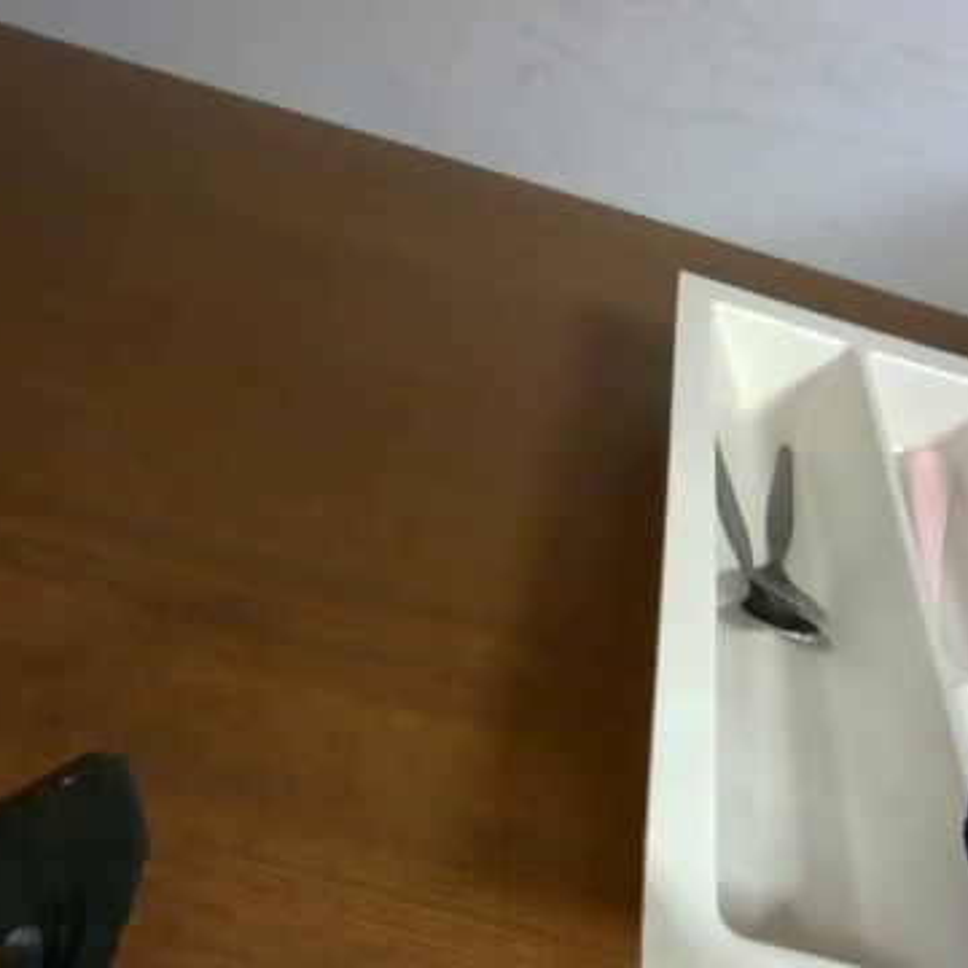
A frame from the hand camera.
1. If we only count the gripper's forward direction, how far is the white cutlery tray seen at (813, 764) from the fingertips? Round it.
15 centimeters
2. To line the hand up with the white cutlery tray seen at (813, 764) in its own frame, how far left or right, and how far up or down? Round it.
8 centimeters right / 14 centimeters down
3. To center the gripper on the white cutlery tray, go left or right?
right
